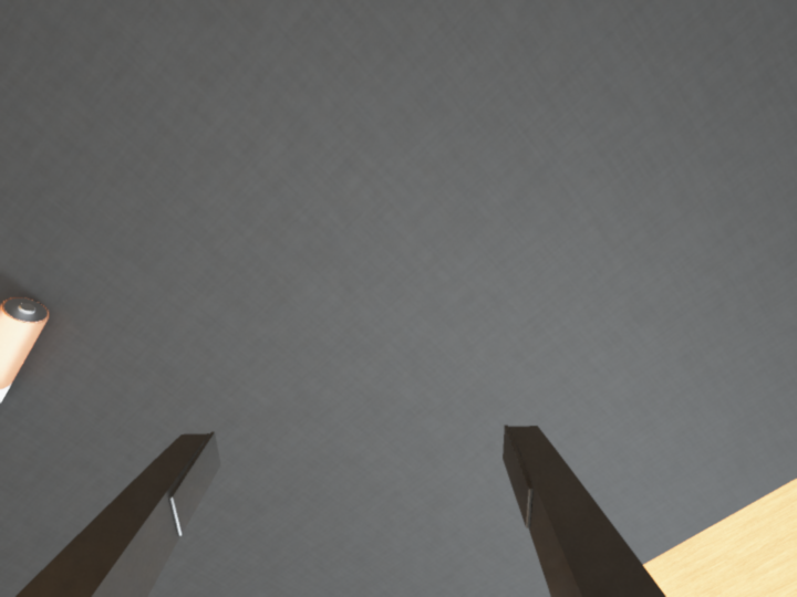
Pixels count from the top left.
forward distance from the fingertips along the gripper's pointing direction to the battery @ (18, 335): 6.8cm
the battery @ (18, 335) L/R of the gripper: left
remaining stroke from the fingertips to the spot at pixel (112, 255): 8.1cm
